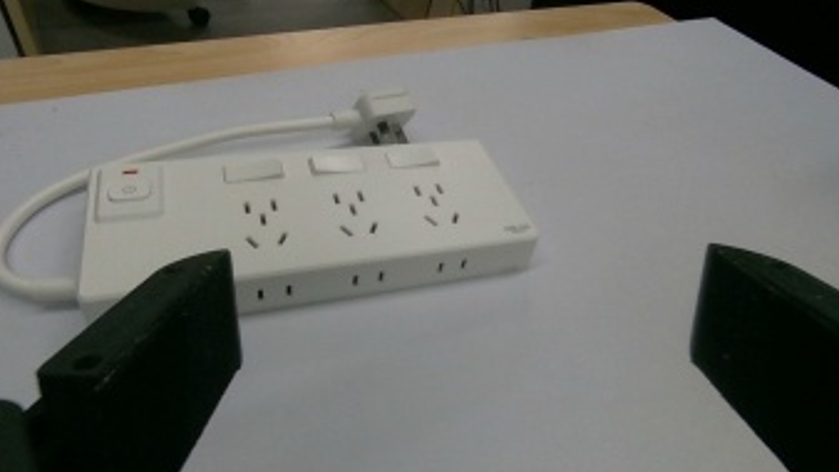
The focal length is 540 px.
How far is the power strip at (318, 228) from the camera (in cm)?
25.9
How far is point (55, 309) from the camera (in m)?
0.235
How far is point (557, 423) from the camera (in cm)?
23.4
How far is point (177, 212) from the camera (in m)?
0.252
